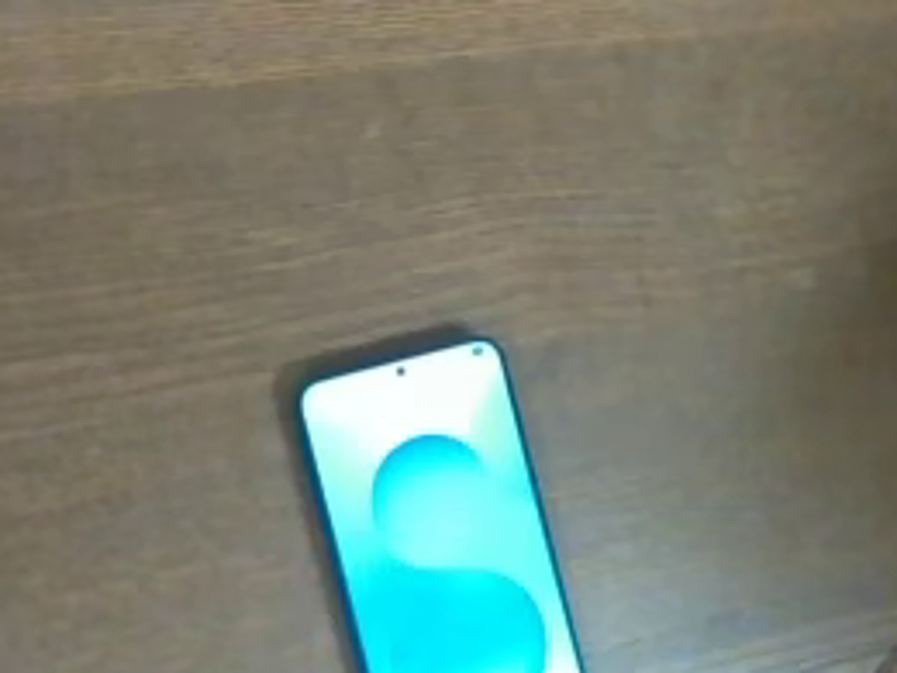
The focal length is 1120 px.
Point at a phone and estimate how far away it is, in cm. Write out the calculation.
Position in the image: (419, 457)
Endpoints: (349, 613), (553, 560)
Size in the image = sqrt((553 - 349)^2 + (613 - 560)^2) = 211 px
Actual size ≈ 7.4 cm
Distance = focal length * actual size / size in the image = 1120 * 7.4 / 211 = 39.3 cm
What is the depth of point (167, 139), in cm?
37.9
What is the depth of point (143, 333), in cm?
36.9
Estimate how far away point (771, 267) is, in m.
0.45
